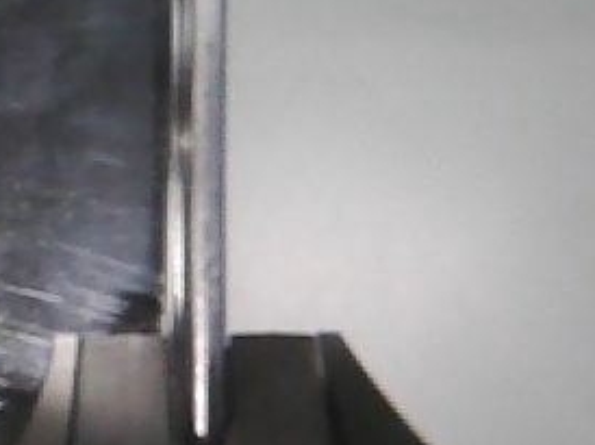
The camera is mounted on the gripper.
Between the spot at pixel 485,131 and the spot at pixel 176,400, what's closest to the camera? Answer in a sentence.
The spot at pixel 176,400 is the nearer one.
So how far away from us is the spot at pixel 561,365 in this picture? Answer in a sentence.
Its depth is about 1.19 m.
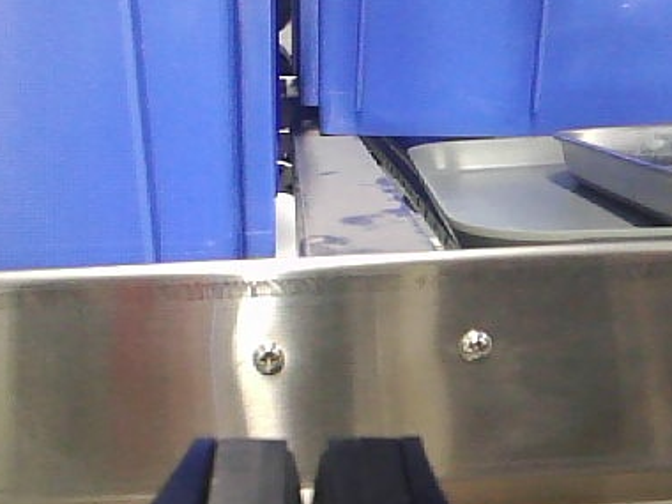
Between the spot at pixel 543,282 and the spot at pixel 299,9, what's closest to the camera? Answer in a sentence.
The spot at pixel 543,282 is the nearer one.
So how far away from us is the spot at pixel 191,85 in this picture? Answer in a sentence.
Its depth is about 0.25 m.
